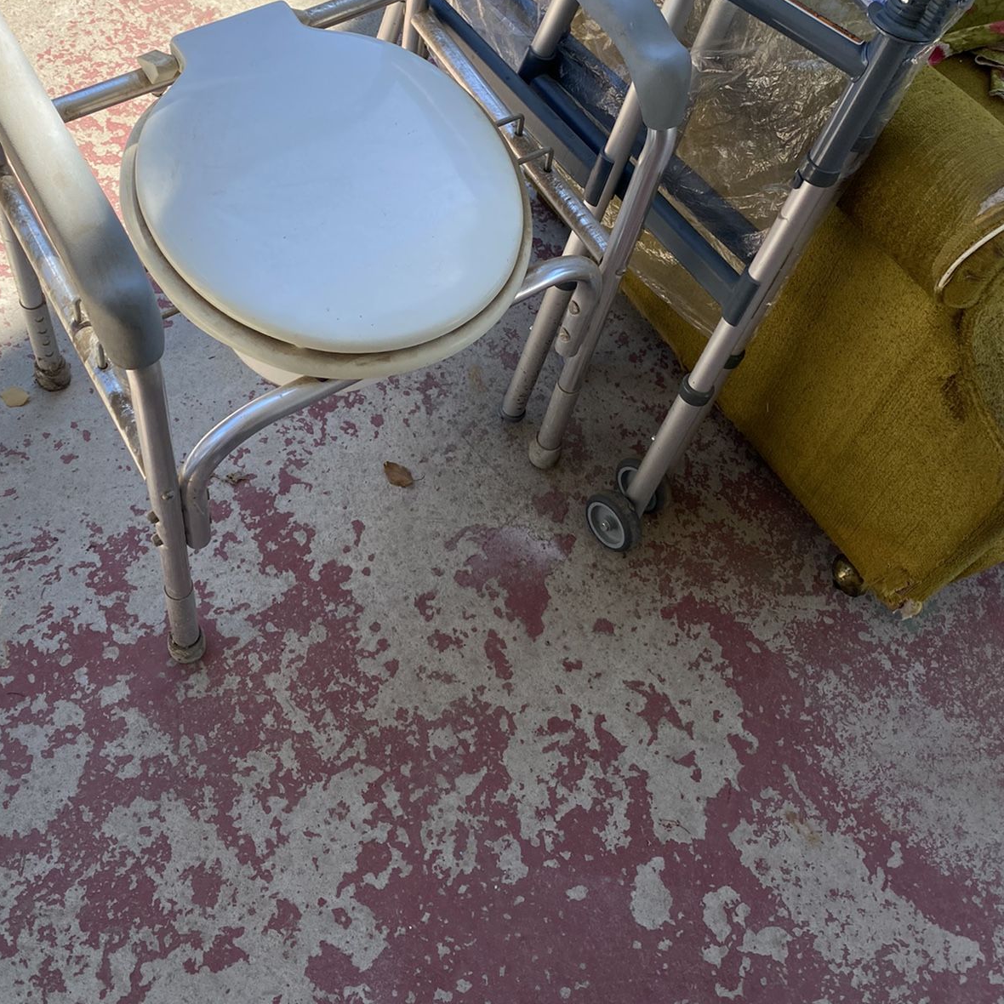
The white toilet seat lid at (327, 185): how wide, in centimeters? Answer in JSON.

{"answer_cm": 36.1}

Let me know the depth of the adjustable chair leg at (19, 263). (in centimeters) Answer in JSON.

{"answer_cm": 177.3}

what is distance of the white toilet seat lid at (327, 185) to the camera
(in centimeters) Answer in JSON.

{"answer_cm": 143.0}

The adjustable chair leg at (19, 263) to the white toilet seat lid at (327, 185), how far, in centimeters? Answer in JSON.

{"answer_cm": 50.2}

